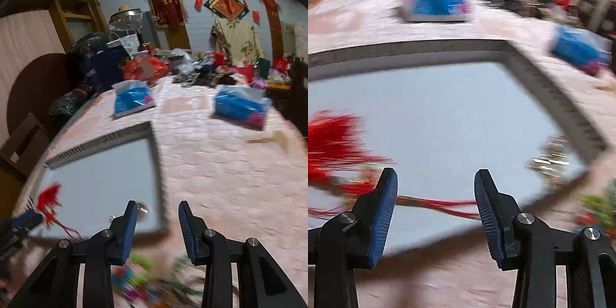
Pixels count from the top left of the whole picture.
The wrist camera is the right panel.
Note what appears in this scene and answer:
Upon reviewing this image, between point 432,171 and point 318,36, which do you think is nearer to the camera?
point 432,171

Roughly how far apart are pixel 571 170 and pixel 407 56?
0.801 feet

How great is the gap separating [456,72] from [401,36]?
128 mm

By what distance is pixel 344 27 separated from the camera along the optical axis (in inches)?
12.47

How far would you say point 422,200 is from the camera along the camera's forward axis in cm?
18.0

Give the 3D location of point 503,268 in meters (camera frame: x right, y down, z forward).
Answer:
(0.015, 0.040, 0.073)

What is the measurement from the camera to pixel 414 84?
0.261 metres

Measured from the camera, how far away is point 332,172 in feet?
0.562

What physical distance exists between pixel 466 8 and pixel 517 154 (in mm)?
348

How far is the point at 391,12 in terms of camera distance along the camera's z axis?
39.0cm

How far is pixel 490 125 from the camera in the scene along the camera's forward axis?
251mm

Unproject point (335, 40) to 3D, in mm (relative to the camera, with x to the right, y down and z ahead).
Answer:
(-198, -175, 289)

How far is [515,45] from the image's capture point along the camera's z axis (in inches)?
12.69

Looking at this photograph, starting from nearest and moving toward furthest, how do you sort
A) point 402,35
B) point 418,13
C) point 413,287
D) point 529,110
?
point 413,287
point 529,110
point 402,35
point 418,13

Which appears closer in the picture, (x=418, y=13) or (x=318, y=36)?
(x=318, y=36)

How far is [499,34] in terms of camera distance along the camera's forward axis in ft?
1.380

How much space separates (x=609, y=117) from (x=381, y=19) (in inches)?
17.92
